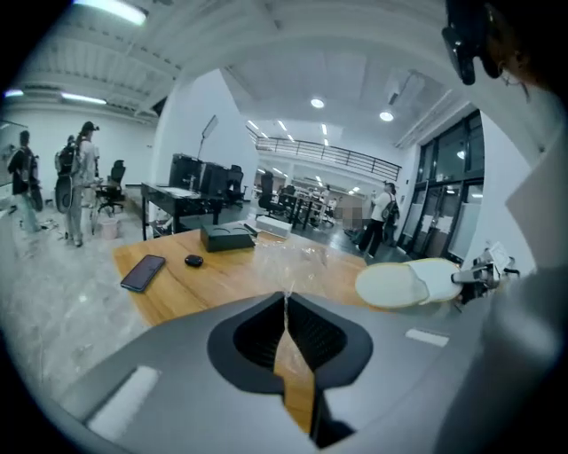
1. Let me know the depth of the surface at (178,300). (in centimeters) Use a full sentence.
Measured from the camera, the surface at (178,300) is 26.0 cm away.
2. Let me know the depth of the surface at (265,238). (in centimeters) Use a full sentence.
Measured from the camera, the surface at (265,238) is 81.8 cm away.
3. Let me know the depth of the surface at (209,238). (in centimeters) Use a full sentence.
Measured from the camera, the surface at (209,238) is 49.1 cm away.
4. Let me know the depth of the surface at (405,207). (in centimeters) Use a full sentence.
Measured from the camera, the surface at (405,207) is 421.2 cm away.
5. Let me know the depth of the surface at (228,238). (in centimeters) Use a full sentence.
Measured from the camera, the surface at (228,238) is 55.2 cm away.
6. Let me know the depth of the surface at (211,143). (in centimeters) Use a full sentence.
Measured from the camera, the surface at (211,143) is 264.7 cm away.
